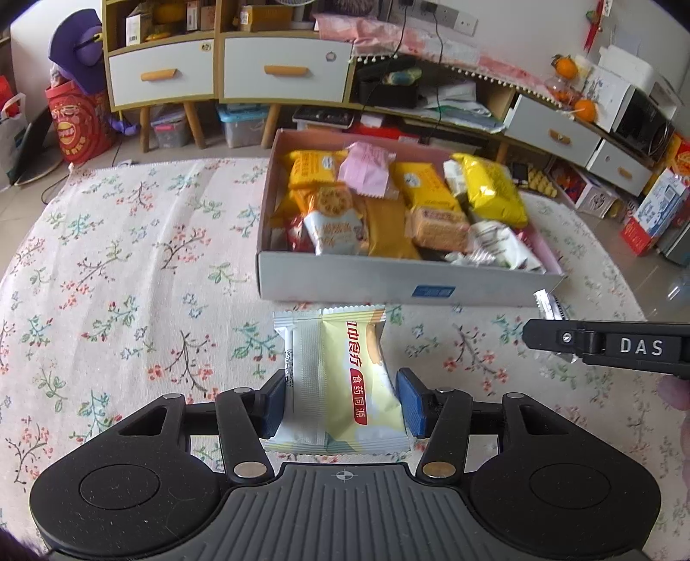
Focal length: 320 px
Tell me how much more distant the floral tablecloth @ [130, 276] is than the pale yellow snack packet @ [345, 380].
a: 3.0 in b: 1.6 in c: 5.7 in d: 10.5 in
Answer:
a
Tell me how much more distant the surface at [501, 142] is than the surface at [432, 108].
a: 5.4 in b: 10.1 in
Answer:
a
Tell me how much more distant the surface at [458, 336] is than the surface at [239, 449].
a: 12.7 in b: 1.7 in c: 3.3 in d: 6.4 in
Answer:
d
